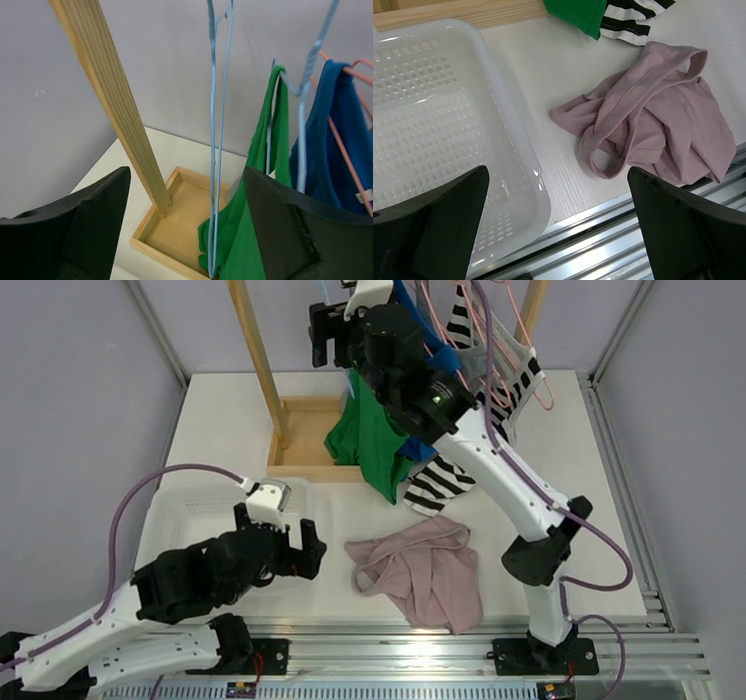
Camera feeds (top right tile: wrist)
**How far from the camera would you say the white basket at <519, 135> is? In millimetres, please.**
approx. 264 millimetres

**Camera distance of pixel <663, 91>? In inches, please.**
approx. 14.4 inches

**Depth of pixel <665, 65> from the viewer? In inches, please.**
approx. 15.4 inches

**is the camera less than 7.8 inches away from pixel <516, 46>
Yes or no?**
no

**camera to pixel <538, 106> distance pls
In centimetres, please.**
approx. 38.1 centimetres

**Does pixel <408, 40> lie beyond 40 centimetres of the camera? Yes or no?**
no

